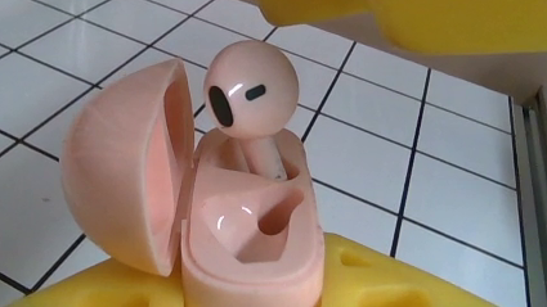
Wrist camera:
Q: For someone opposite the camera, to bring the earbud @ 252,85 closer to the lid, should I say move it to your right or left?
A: right
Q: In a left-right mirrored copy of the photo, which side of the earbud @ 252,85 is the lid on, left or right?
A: right
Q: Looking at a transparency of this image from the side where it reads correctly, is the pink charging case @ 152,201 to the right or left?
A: left
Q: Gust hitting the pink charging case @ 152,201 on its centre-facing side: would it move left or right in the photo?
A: left
